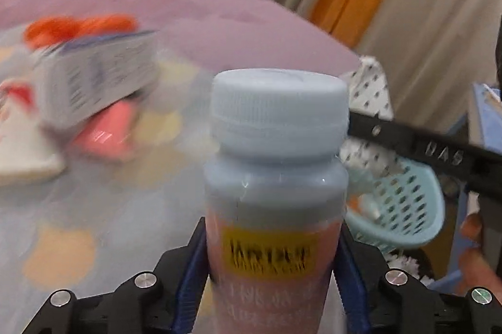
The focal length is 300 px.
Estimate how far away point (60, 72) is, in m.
0.160
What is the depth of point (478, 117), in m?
0.869
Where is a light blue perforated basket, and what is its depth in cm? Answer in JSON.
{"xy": [407, 199], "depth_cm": 45.9}
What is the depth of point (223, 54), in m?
0.816
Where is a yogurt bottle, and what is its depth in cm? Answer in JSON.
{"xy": [276, 179], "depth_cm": 7.8}
